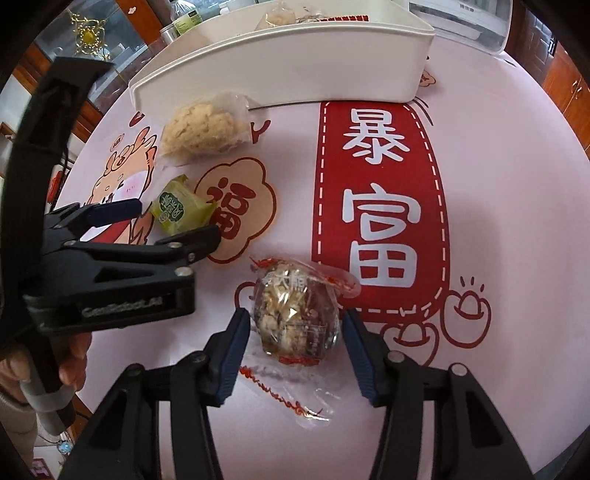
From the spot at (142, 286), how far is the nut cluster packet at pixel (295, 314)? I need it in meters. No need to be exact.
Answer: 0.07 meters.
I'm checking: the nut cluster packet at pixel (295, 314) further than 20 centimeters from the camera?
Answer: No.
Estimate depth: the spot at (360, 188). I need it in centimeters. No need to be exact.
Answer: 15 centimeters.
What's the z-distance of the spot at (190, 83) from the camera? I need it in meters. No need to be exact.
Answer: 0.15 meters.
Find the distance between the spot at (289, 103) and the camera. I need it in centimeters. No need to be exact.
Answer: 19 centimeters.
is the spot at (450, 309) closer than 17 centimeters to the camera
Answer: Yes.
